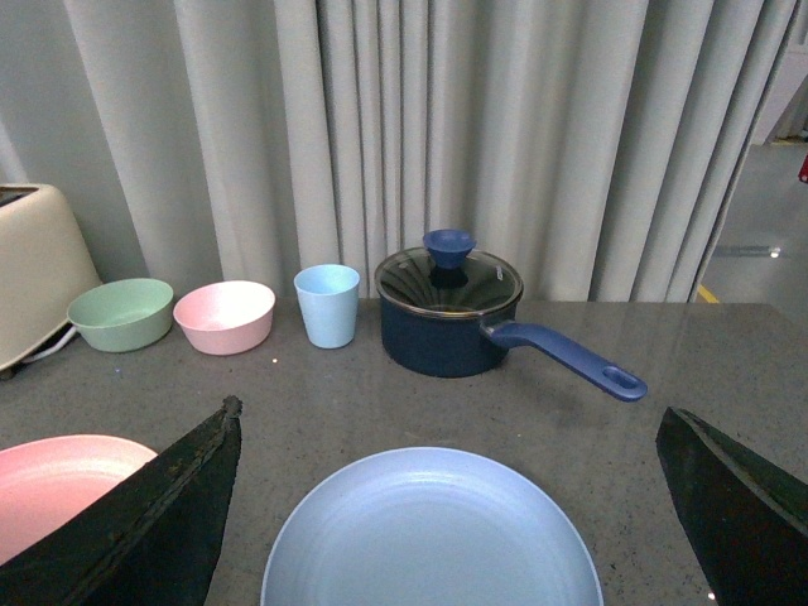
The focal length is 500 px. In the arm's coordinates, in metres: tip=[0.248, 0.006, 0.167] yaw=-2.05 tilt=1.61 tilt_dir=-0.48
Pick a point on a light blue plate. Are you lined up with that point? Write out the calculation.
Light blue plate: at (428, 530)
Going straight down, the gripper lands: below the picture
Gap right in the picture ≈ 0.002 m
Gap up in the picture ≈ 0.180 m
Picture right, in the arm's axes = (cos(yaw), sin(yaw)) = (cos(-2.05), sin(-2.05)) = (-0.461, -0.887)
Picture up, in the arm's axes = (-sin(yaw), cos(yaw)) = (0.887, -0.461)
Move = gap right × picture right + gap up × picture up = 0.002 × (-0.461, -0.887) + 0.180 × (0.887, -0.461) = (0.159, -0.085) m
Target = tip + move = (0.248, 0.006) + (0.159, -0.085) = (0.407, -0.079) m
Distance to move = √(0.159² + (-0.085)²) = 0.180 m
Lined up (within 0.02 m)? 0.180 ≥ 0.02, so no
